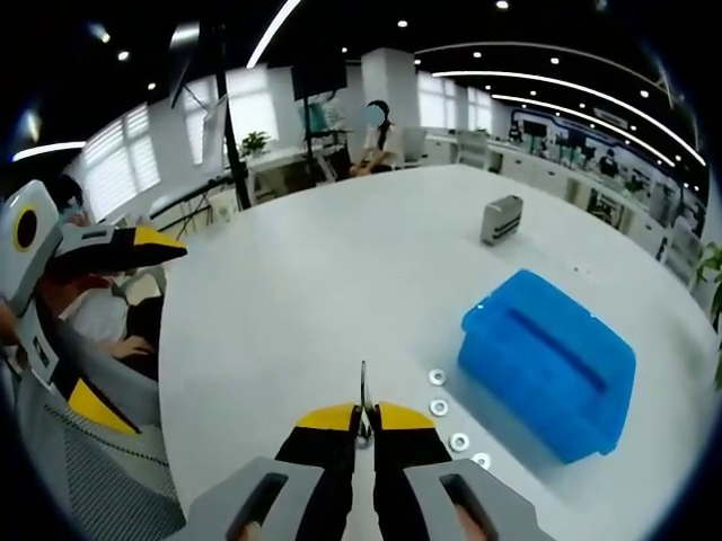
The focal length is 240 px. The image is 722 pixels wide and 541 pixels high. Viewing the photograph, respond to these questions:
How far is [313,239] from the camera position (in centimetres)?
38.9

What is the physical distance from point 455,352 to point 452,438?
0.083 metres

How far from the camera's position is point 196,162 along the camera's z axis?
277.9 cm

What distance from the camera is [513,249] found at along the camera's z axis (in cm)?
33.6

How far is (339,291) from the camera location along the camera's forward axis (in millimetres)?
281

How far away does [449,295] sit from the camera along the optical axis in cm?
26.2

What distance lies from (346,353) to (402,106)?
4.838 m

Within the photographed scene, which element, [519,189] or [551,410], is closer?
[551,410]

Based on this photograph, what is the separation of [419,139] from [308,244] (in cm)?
206.4

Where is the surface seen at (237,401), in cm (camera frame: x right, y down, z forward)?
(-11.1, 9.9, 17.2)

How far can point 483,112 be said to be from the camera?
446.2 cm

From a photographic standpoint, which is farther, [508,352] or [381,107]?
[381,107]

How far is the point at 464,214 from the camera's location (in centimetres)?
44.6

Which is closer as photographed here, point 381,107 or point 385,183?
point 385,183

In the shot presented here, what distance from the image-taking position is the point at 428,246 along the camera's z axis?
350 mm

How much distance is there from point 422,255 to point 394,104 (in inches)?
176.36

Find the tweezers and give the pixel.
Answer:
(364, 404)

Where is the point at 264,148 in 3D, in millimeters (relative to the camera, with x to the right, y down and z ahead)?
(-1223, -1738, 2399)
